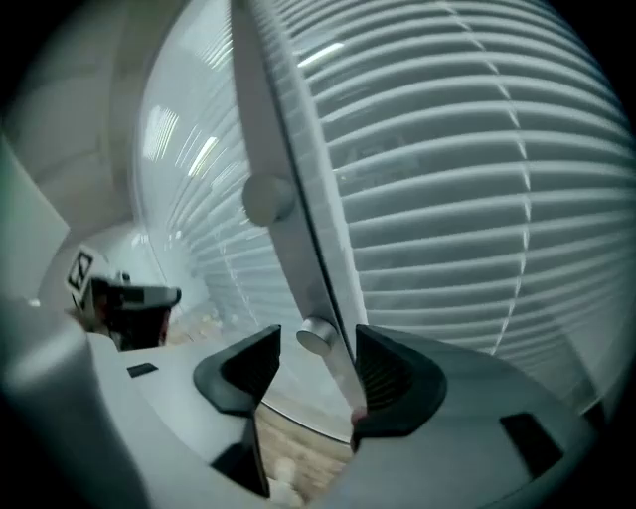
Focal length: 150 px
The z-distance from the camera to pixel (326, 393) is 0.24 meters.
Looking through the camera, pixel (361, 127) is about 0.08 meters away.
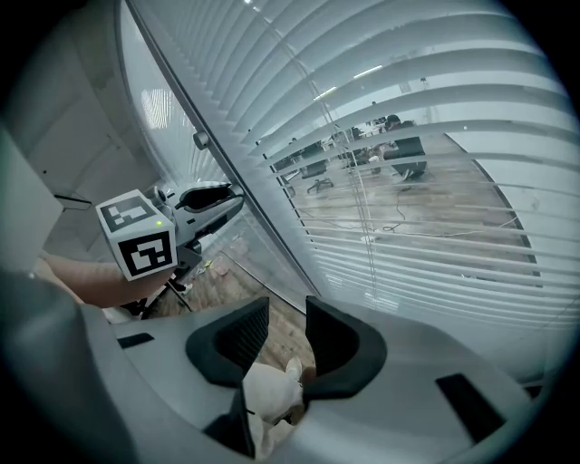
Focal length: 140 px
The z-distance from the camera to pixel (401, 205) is 0.12 meters.
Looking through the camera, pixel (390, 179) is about 0.11 meters away.
